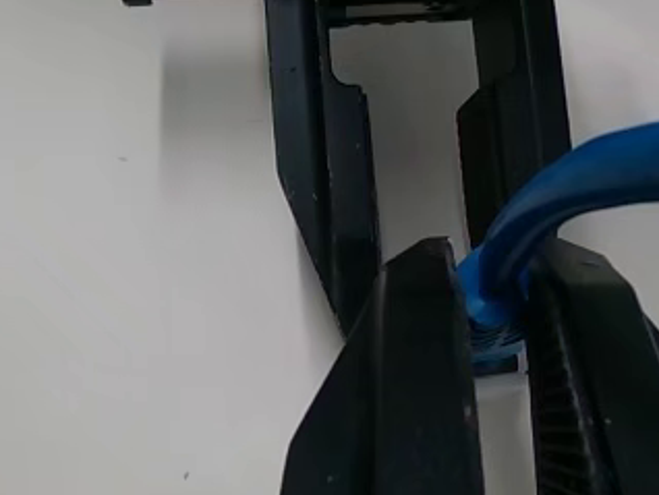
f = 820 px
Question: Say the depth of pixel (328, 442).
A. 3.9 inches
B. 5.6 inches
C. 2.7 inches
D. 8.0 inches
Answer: C. 2.7 inches

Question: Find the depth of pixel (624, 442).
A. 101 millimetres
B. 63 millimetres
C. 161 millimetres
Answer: B. 63 millimetres

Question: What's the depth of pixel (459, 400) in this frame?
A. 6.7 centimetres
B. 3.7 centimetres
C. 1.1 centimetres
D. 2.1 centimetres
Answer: A. 6.7 centimetres

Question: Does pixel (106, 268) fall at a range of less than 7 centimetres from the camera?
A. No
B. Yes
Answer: A. No

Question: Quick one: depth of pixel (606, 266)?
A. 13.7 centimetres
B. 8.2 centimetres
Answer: B. 8.2 centimetres

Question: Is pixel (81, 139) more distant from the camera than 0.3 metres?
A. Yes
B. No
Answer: B. No

